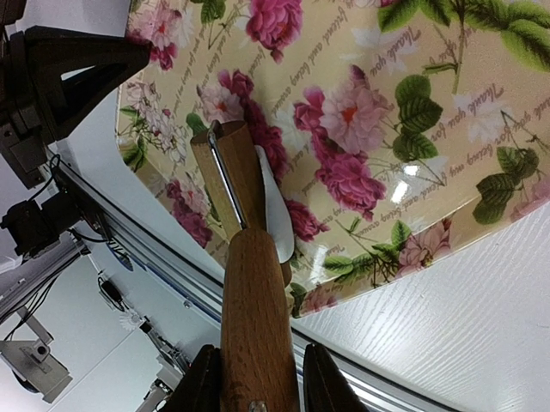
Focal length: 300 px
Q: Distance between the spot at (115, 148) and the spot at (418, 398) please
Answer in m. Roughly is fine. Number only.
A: 0.38
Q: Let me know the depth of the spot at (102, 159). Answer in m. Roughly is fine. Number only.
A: 0.30
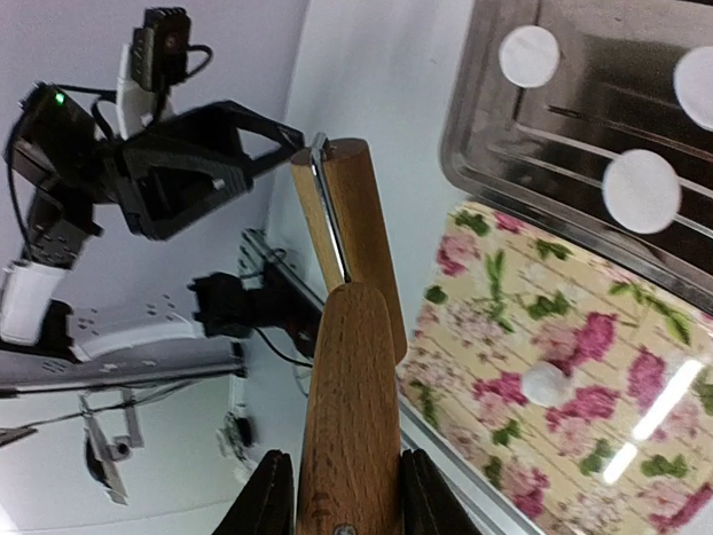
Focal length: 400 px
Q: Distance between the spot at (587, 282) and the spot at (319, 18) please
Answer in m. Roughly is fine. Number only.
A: 0.56
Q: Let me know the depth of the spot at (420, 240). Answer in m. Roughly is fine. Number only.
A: 0.39
